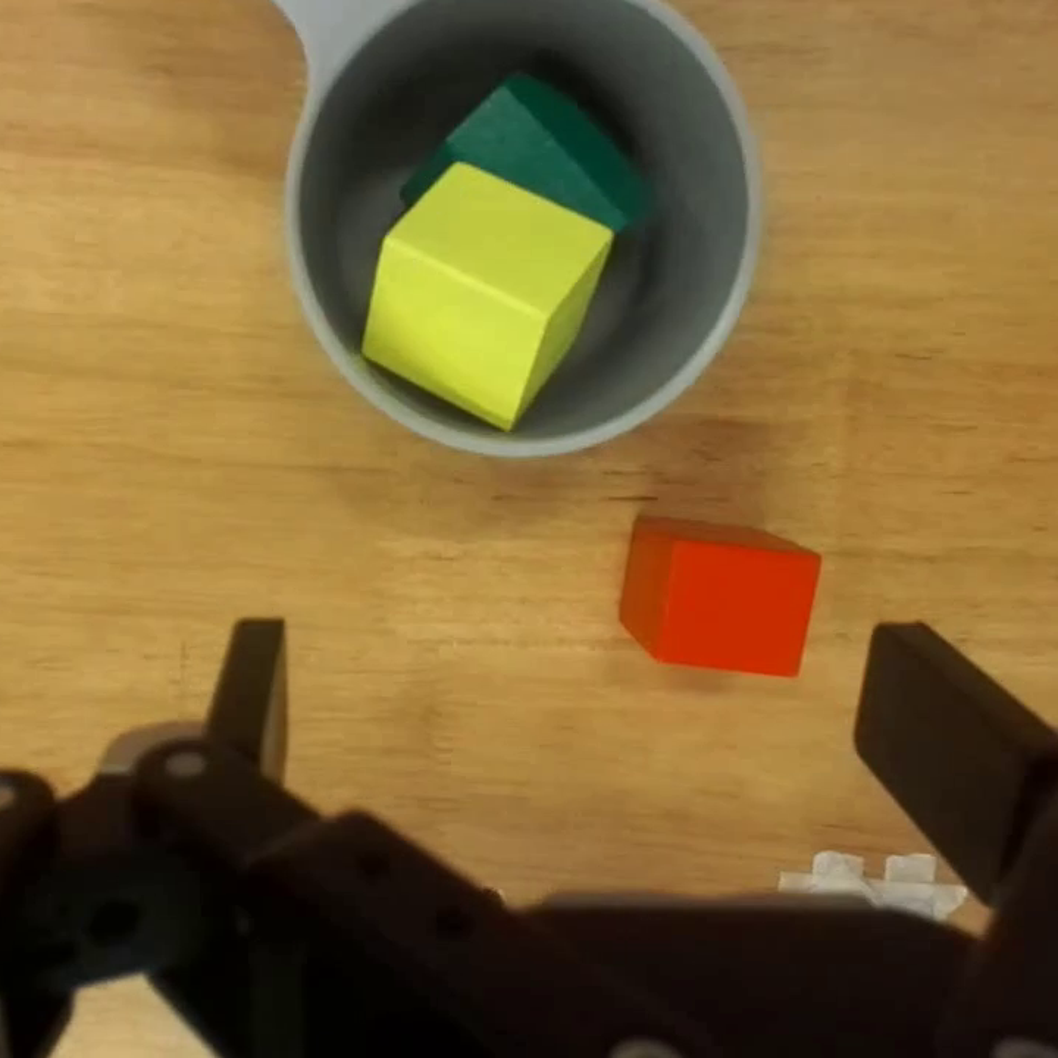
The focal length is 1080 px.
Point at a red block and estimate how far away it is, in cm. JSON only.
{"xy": [722, 582], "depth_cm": 23.0}
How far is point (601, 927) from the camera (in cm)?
9.1
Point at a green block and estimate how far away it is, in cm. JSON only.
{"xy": [525, 137], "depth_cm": 20.7}
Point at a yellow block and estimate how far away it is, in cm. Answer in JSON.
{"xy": [492, 259], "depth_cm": 19.2}
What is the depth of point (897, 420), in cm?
25.8
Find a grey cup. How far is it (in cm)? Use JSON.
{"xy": [407, 56], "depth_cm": 20.4}
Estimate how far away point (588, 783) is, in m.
0.27
